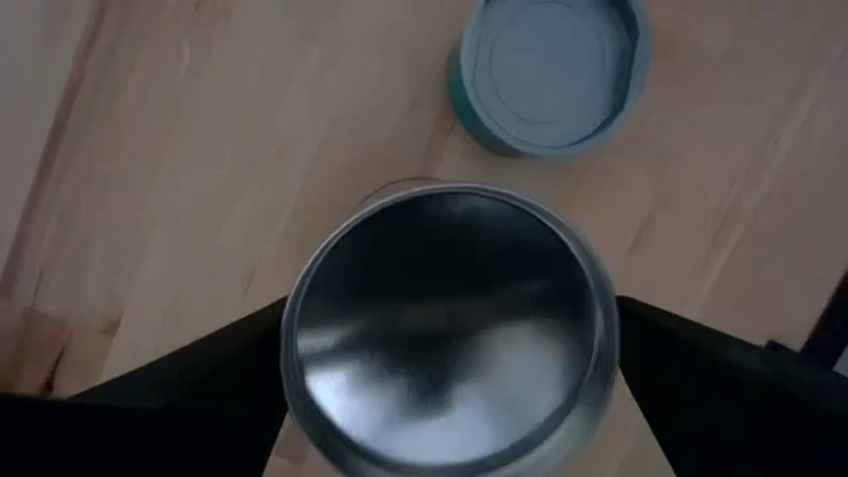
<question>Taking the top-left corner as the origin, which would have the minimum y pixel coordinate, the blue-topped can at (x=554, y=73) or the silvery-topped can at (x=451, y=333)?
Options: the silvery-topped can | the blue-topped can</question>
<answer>the blue-topped can</answer>
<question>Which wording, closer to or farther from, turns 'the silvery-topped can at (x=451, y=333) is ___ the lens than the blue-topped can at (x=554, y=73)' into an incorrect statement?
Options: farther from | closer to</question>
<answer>farther from</answer>
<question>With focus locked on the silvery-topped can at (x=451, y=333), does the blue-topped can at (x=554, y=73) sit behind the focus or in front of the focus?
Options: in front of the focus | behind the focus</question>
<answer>behind the focus</answer>
